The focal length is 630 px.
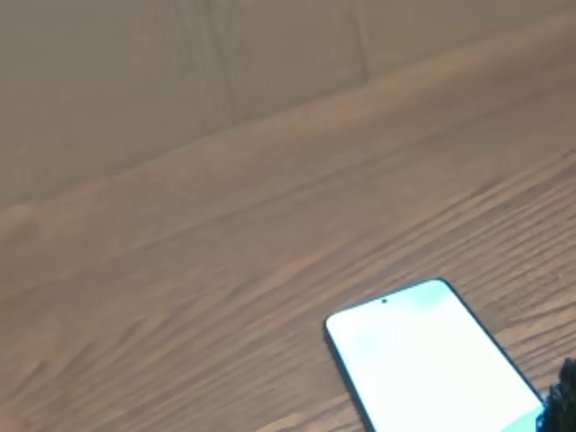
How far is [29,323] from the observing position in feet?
1.406

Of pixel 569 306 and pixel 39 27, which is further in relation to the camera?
pixel 39 27

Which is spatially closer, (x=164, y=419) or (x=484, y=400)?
(x=484, y=400)

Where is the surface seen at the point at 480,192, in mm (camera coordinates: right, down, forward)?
(134, -17, 441)

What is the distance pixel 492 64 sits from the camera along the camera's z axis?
0.627 meters

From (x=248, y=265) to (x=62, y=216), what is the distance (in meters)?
0.220

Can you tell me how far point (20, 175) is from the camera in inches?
23.22

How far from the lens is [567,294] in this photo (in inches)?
13.49

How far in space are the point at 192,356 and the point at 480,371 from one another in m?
0.159

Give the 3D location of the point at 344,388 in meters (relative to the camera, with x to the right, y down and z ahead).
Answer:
(0.028, 0.087, 0.321)

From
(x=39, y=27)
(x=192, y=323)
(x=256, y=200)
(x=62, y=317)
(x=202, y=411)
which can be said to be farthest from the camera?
(x=39, y=27)

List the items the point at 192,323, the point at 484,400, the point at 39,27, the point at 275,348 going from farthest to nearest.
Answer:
the point at 39,27
the point at 192,323
the point at 275,348
the point at 484,400

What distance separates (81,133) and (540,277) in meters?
0.430

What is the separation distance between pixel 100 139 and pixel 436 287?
1.248ft

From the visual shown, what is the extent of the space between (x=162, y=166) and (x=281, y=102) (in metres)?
0.144

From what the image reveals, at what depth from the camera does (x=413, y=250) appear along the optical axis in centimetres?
40.5

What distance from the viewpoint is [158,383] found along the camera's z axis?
0.353 meters

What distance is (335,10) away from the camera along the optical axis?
0.629m

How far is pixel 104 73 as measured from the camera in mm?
577

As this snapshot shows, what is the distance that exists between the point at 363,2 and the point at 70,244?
0.376 meters

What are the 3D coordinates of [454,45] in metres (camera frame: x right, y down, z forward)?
(0.183, -0.189, 0.690)

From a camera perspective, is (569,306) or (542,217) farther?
(542,217)

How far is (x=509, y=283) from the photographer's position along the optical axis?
36.1cm
